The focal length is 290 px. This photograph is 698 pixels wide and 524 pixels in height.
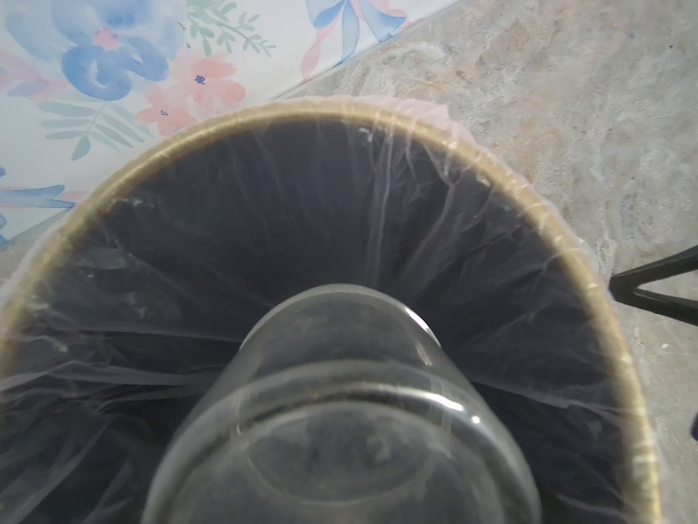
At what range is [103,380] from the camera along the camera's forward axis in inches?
5.21

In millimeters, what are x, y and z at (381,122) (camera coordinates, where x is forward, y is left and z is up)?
(116, -13, 52)

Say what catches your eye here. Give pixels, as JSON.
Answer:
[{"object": "clear jar", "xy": [344, 408]}]

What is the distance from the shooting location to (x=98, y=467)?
12.2 centimetres

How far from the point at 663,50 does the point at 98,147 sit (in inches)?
31.50

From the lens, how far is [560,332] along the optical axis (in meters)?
0.101

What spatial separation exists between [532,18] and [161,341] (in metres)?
0.616

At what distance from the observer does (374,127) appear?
0.386 feet

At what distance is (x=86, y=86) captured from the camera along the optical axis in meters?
0.349

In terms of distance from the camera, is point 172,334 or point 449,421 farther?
point 172,334

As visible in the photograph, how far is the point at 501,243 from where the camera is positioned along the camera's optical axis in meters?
0.113

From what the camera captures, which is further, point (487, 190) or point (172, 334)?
point (172, 334)

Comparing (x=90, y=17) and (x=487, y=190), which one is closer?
(x=487, y=190)

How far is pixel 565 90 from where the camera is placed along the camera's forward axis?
0.409 metres

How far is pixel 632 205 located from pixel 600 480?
16.07 inches

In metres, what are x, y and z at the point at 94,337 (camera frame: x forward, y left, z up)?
(0.127, 0.109, -0.030)

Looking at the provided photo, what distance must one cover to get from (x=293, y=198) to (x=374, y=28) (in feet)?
1.450

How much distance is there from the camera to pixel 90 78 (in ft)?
1.133
